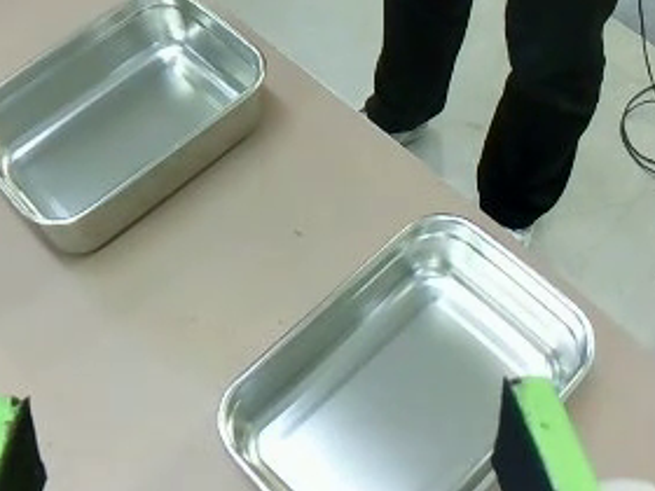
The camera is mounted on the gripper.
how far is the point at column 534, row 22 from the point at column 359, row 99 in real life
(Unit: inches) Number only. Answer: 25
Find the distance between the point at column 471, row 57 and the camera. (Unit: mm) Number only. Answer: 1719
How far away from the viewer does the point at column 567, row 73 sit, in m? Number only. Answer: 1.12
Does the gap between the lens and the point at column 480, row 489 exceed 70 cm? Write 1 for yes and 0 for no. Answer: 0
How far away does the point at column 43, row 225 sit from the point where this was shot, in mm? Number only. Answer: 473
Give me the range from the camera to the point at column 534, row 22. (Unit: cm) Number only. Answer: 105
